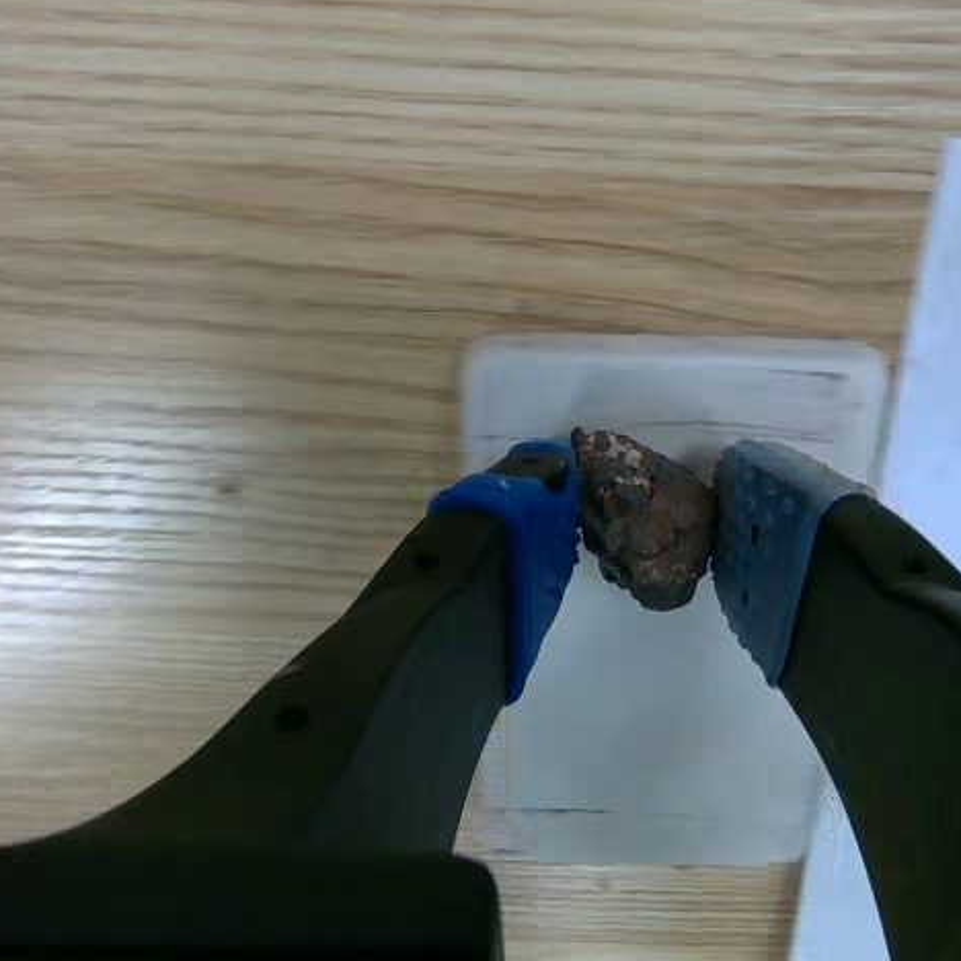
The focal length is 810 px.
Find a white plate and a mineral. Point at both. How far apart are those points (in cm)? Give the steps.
White plate: at (664, 725), depth ~ 14.2 cm
Mineral: at (641, 526), depth ~ 12.9 cm
Offset in the image plane ~ 3.6 cm
Depth offset = 14.2 - 12.9 = 1.3 cm
Distance = sqrt(offset in the image plane**2 + depth offset**2) = sqrt(3.6**2 + 1.3**2) = 3.8 cm
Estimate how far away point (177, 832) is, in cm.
6.2
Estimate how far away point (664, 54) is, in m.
0.110
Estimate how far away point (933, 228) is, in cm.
11.7
